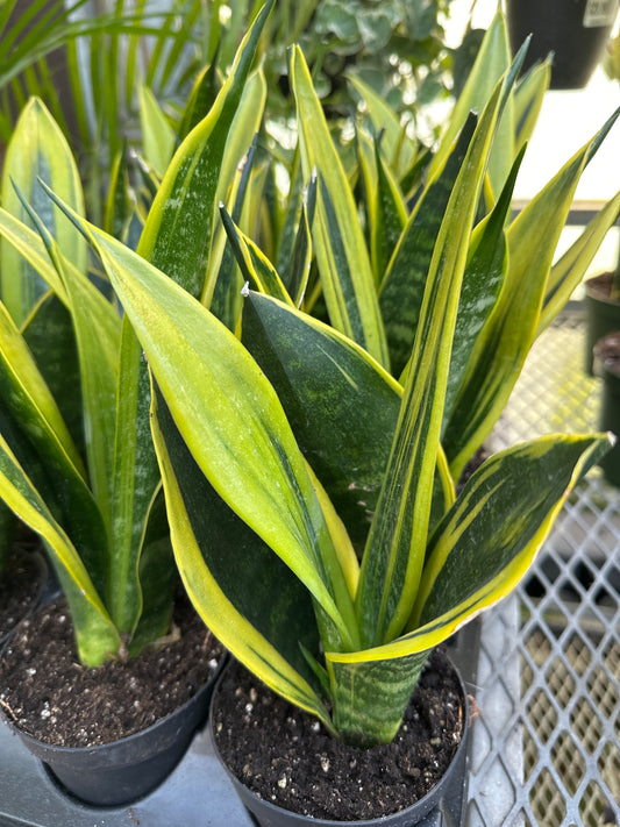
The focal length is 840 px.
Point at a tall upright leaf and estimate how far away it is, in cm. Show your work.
Location: (421, 414)
Opposite edges: (375, 642), (500, 84)
Size in pixels = √((500 - 375)² + (642 - 84)²) = 572 px
True size ≈ 21.0 cm
Distance from the camera = focal length × true size / size in pixels = 840 × 21.0 / 572 = 30.8 cm
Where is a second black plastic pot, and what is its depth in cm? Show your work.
Location: (126, 756)
Opposite edges: (58, 779), (207, 712)
Size in pixels = √((207 - 58)² + (779 - 712)²) = 163 px
True size ≈ 8.4 cm
Distance from the camera = focal length × true size / size in pixels = 840 × 8.4 / 163 = 43.3 cm
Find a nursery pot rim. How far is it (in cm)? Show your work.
Location: (121, 739)
Opposite edges: (23, 739), (214, 685)
Size in pixels = √((214 - 23)² + (739 - 685)²) = 198 px
True size ≈ 9.5 cm
Distance from the camera = focal length × true size / size in pixels = 840 × 9.5 / 198 = 40.3 cm
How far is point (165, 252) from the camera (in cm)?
34.8
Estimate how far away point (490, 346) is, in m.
0.43
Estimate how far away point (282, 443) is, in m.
0.31
